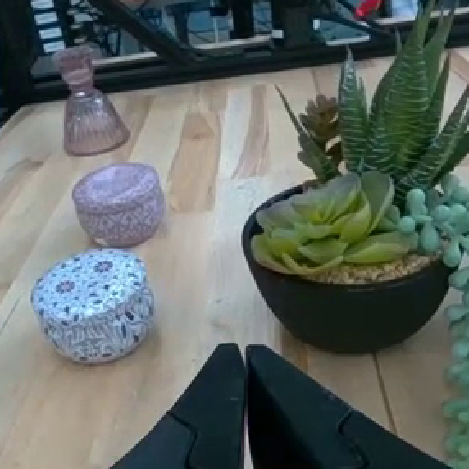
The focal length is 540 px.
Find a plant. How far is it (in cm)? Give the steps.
Pixel: (330, 227)
Opposite edges: (252, 238), (396, 213)
Apparent size = √((396 − 252)² + (238 − 213)²) = 146 px
Actual size ≈ 6.2 cm
Depth = focal length × actual size / apparent size = 540 × 6.2 / 146 = 22.9 cm
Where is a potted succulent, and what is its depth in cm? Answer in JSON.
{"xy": [377, 235], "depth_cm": 22.2}
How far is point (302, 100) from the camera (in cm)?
55.4
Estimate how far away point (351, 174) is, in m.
0.238
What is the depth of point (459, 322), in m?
0.232
